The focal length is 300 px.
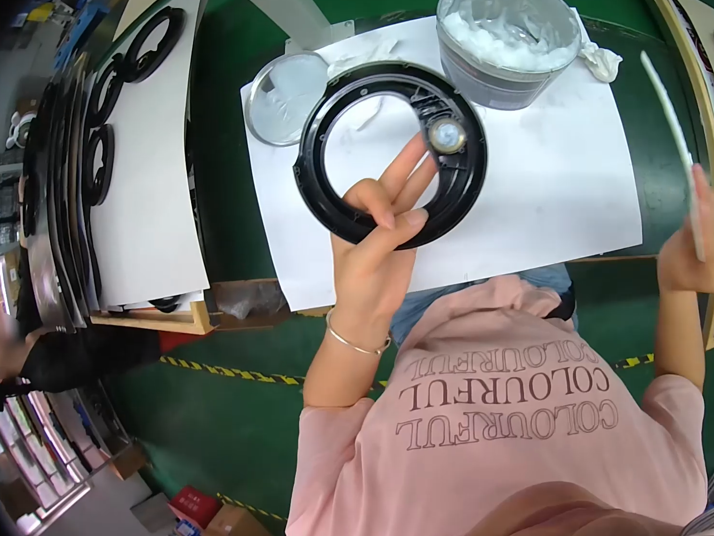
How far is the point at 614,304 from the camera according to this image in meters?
0.871

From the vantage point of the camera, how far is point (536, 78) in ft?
0.570

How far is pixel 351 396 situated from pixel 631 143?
463 mm

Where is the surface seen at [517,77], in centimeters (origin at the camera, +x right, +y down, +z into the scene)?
(12.4, -15.7, 17.7)

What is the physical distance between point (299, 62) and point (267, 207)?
0.652ft

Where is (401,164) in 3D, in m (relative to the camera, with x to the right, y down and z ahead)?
(0.032, -0.077, 0.208)

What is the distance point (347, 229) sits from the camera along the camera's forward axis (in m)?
0.208

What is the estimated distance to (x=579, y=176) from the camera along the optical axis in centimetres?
25.0

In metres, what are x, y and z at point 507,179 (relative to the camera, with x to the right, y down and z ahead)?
(0.160, -0.098, 0.281)

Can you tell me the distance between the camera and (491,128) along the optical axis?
273 millimetres

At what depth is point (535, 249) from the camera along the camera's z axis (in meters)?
0.285

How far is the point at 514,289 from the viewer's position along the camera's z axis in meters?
0.360

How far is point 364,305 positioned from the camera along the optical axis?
232 mm

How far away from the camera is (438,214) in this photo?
19.8 centimetres

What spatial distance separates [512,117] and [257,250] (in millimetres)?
363

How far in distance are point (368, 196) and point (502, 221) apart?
0.180 m

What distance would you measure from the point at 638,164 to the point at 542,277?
0.238 metres
